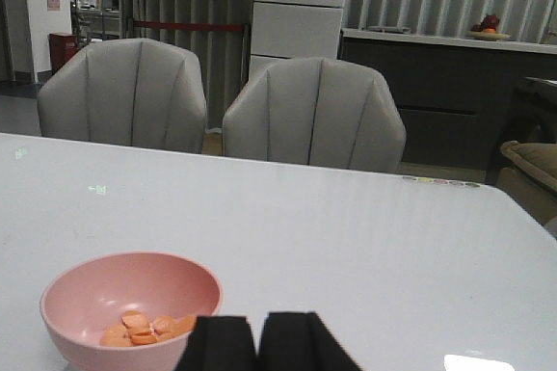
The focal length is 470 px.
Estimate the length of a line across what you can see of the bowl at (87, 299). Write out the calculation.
Real size ≈ 13.1 cm
Opposite edges: (54, 343), (219, 285)
Apparent size = √((219 - 54)² + (343 - 285)²) = 175 px
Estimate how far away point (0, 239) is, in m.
0.557
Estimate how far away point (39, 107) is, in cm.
131.3
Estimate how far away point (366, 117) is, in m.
1.250
